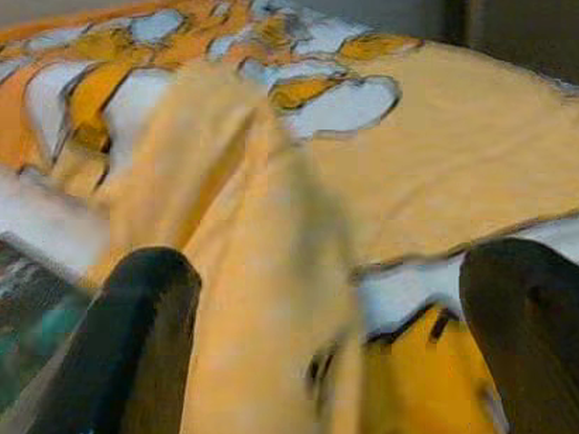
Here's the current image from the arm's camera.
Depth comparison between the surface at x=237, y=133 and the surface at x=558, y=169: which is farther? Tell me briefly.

The surface at x=558, y=169 is farther.

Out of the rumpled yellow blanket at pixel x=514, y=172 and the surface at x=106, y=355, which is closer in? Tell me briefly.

the surface at x=106, y=355

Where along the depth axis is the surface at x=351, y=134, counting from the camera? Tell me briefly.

Somewhere near 517 millimeters.

